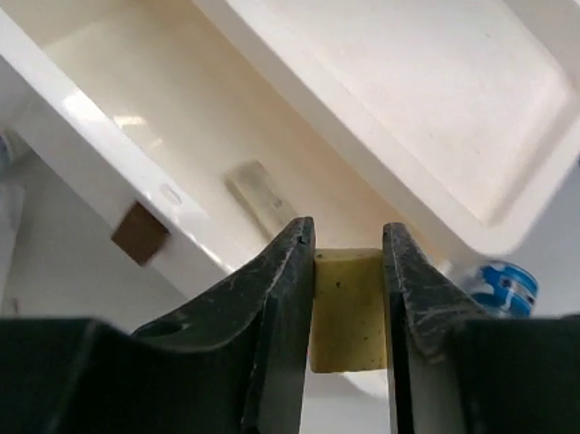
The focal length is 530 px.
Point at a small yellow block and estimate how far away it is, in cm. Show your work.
Location: (347, 336)
Edge pixels: (348, 250), (348, 371)
Apparent size = 371 - 250 = 121 px
True size ~ 3.2 cm
Distance = focal length * true size / apparent size = 530 * 3.2 / 121 = 14.0 cm
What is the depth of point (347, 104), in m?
0.252
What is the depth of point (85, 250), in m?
0.400
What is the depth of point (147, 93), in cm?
29.4
